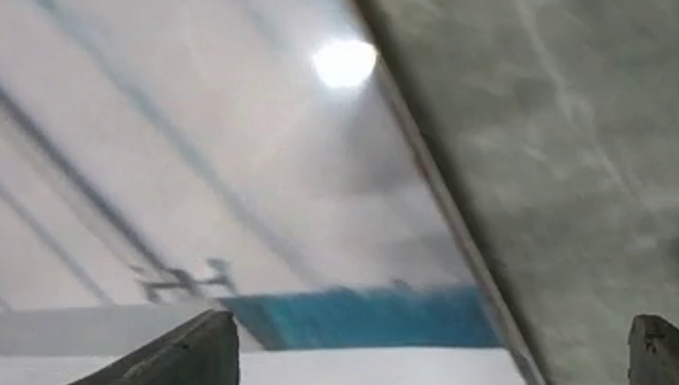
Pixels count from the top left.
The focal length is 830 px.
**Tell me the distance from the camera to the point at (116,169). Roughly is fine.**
Relative to the camera, the point at (116,169) sits at a depth of 19 cm.

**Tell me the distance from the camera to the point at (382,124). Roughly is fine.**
Relative to the camera, the point at (382,124) sits at a depth of 16 cm.

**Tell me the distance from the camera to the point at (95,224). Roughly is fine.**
Relative to the camera, the point at (95,224) sits at a depth of 21 cm.

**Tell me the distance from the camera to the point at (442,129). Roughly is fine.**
Relative to the camera, the point at (442,129) sits at a depth of 15 cm.

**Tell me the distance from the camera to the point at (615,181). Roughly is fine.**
Relative to the camera, the point at (615,181) sits at a depth of 14 cm.

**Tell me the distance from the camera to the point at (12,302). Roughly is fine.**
Relative to the camera, the point at (12,302) sits at a depth of 26 cm.

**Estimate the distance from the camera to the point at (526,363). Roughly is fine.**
The point at (526,363) appears at a camera distance of 18 cm.

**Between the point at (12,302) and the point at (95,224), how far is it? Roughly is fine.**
Taking depth into account, the point at (95,224) and the point at (12,302) are 6 cm apart.

